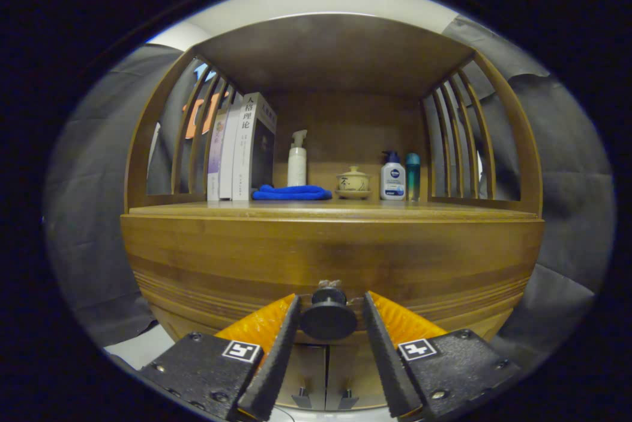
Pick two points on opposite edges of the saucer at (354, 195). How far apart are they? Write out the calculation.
True size ≈ 7.3 cm
Opposite edges: (337, 194), (370, 194)
Size in pixels = 370 - 337 = 33 px
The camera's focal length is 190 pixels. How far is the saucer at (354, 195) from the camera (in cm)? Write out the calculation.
Distance = focal length * true size / size in pixels = 190 * 7.3 / 33 = 42.0 cm
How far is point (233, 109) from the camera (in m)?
0.302
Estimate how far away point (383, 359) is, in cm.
6.3
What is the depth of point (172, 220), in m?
0.134
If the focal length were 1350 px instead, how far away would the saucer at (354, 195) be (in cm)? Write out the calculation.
Distance = focal length * true size / size in pixels = 1350 * 7.3 / 33 = 298.6 cm
